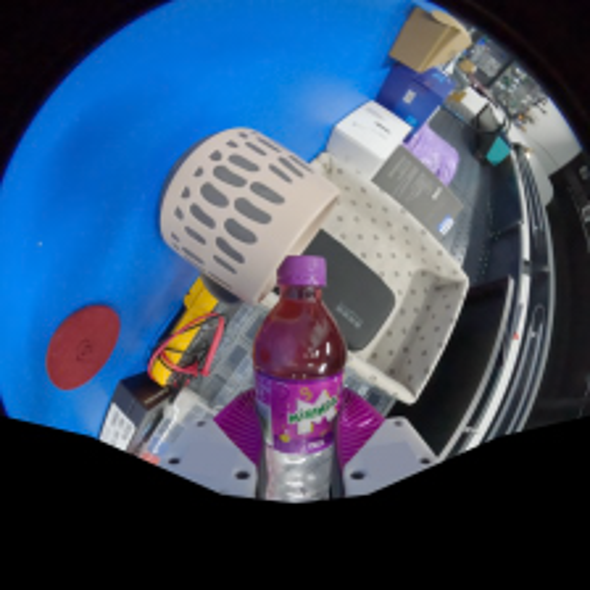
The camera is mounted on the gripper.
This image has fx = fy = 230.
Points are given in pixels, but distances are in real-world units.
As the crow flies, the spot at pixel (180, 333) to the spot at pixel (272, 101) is 25 cm.
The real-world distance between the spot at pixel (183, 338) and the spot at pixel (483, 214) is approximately 119 cm.
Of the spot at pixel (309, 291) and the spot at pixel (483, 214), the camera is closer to the spot at pixel (309, 291).
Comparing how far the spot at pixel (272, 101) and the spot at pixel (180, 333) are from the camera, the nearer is the spot at pixel (272, 101).
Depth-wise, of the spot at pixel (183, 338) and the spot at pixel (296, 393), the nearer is the spot at pixel (296, 393).
